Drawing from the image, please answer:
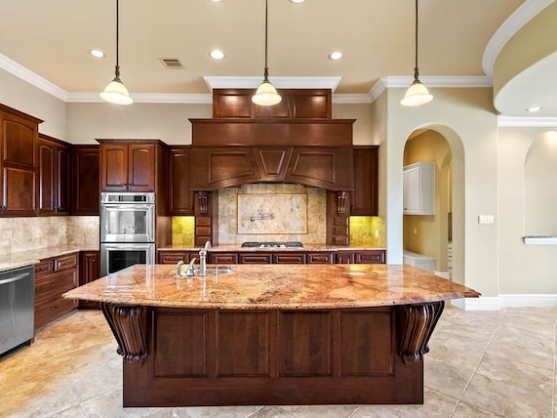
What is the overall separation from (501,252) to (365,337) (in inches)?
147

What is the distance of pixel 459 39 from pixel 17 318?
223 inches

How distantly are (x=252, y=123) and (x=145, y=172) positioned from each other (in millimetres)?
1705

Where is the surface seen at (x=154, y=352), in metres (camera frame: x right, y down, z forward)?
(-0.91, 1.05, 2.25)

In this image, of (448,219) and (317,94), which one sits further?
(448,219)

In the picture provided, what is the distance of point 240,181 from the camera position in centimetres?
458

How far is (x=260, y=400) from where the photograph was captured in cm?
230

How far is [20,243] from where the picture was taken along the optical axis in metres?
4.03

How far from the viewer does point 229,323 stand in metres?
2.27

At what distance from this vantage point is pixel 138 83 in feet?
15.2

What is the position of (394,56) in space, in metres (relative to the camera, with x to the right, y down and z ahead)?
(1.45, -1.91, 3.90)

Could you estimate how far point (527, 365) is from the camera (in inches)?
118

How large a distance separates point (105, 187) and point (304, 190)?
302cm

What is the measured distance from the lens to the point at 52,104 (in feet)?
15.5

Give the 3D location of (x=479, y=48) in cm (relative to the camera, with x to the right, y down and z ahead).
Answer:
(239, -191, 373)

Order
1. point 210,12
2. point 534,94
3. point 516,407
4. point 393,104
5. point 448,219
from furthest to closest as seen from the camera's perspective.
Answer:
point 448,219 → point 393,104 → point 534,94 → point 210,12 → point 516,407

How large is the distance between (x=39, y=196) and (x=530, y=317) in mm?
6765

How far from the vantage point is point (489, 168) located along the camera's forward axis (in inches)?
180

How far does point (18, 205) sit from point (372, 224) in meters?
4.85

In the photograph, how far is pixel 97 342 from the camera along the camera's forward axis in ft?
11.3

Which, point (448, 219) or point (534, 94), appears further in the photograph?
point (448, 219)

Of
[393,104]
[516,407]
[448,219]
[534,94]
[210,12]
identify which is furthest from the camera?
[448,219]

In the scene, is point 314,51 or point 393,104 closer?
point 314,51
